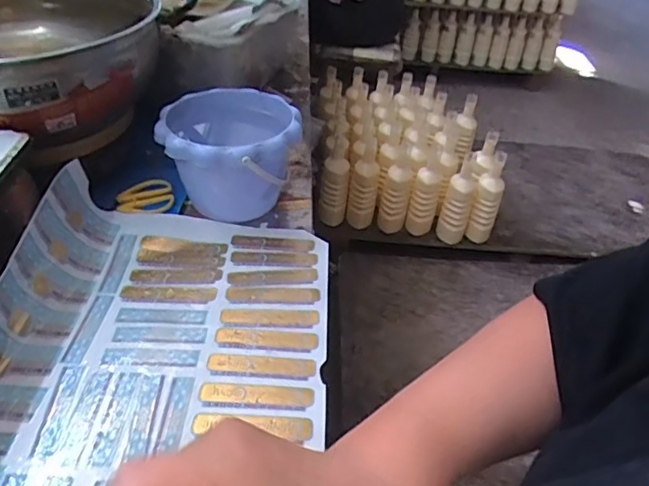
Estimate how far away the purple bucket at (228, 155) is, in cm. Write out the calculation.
Edge pixels: (154, 138), (302, 138)
Real size: about 17.6 cm
Size in pixels = 302 - 154 = 148 px
Focal length: about 530 px
Distance = focal length * real size / size in pixels = 530 * 17.6 / 148 = 63.0 cm
